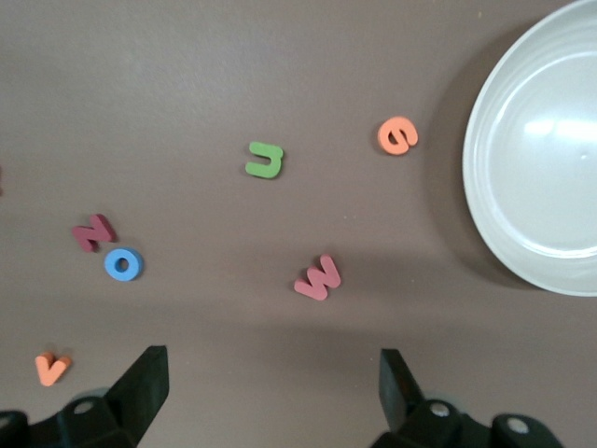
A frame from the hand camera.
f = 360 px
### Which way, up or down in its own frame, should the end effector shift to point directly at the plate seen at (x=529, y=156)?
up

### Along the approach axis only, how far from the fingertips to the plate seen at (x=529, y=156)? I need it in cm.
10.4

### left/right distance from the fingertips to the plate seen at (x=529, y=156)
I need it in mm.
176 right

